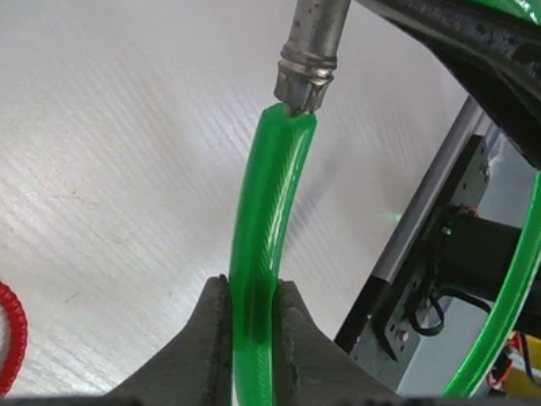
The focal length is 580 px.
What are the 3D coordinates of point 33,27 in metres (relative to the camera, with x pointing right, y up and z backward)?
(-0.070, 0.052, -0.171)

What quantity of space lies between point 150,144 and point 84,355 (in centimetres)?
8.4

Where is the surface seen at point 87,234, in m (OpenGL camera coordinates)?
(-0.065, -0.011, -0.206)

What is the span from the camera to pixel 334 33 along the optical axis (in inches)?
4.34

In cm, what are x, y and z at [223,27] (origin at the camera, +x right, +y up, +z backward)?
(-1.9, 7.0, -23.5)

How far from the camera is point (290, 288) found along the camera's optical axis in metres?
0.131

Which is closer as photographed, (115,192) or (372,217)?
(115,192)

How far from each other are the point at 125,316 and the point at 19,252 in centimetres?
5.9

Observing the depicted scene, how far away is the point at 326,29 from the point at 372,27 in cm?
23.4

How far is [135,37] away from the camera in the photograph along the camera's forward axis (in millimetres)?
202

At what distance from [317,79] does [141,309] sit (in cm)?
15.5

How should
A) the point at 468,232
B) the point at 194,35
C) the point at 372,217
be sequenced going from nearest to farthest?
the point at 194,35 → the point at 372,217 → the point at 468,232

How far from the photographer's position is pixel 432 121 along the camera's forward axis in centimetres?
43.2

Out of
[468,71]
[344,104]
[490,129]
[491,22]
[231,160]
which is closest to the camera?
[491,22]

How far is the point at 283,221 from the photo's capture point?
0.413 feet

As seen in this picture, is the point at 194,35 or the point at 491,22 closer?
the point at 491,22

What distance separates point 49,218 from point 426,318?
1.203 ft

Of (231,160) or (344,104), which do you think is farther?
(344,104)

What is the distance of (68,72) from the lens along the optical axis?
0.605 ft

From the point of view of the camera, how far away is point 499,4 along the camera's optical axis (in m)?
0.140

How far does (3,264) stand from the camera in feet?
0.599

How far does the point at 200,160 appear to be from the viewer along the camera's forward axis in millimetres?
243

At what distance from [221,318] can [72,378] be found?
5.20 inches
